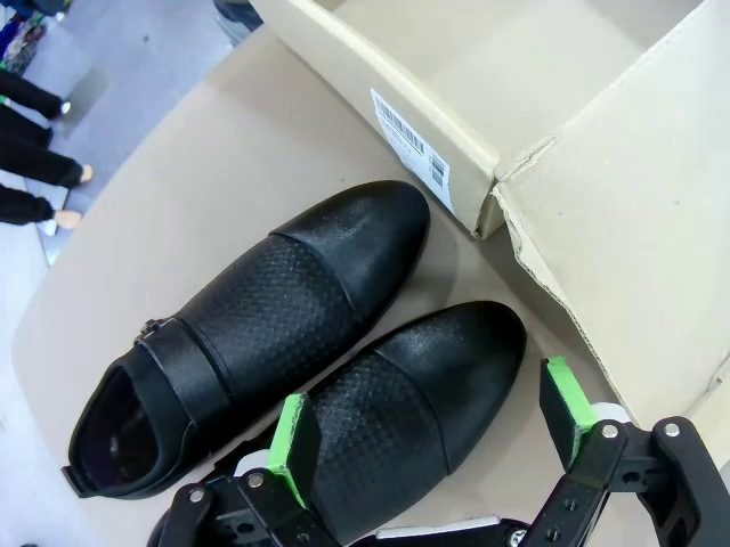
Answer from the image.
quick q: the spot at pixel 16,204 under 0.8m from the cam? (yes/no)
no
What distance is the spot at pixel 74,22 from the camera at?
about 1.792m
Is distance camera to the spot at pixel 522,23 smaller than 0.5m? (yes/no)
yes
